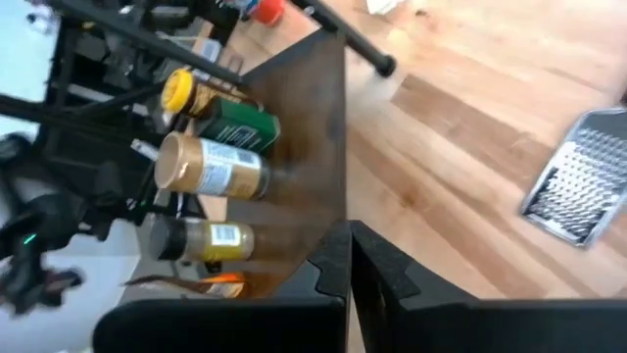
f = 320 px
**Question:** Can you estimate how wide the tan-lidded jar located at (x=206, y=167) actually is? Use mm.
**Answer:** ~53 millimetres.

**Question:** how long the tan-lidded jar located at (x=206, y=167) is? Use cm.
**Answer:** ~11.9 centimetres.

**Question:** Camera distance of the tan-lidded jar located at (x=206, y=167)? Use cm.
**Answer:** ~31.2 centimetres.

